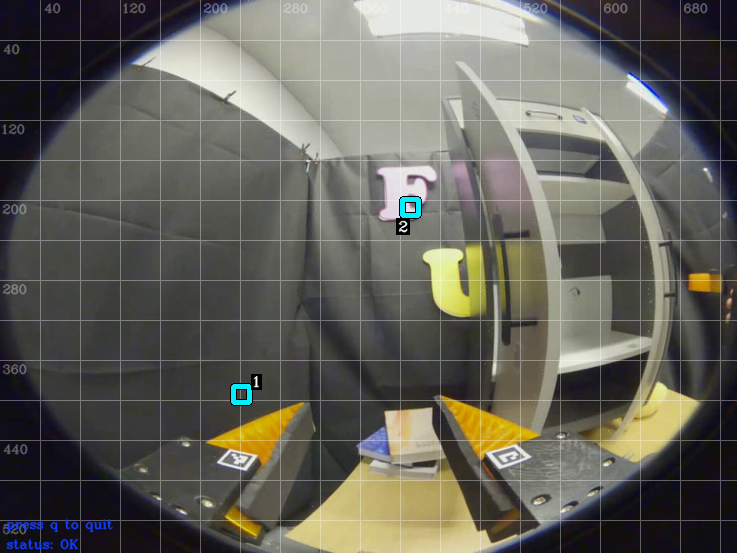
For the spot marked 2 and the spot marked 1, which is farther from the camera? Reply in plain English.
The spot marked 2 is the more distant one.
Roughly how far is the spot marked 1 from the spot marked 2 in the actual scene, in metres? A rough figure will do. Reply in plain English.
About 1.12 metres apart.
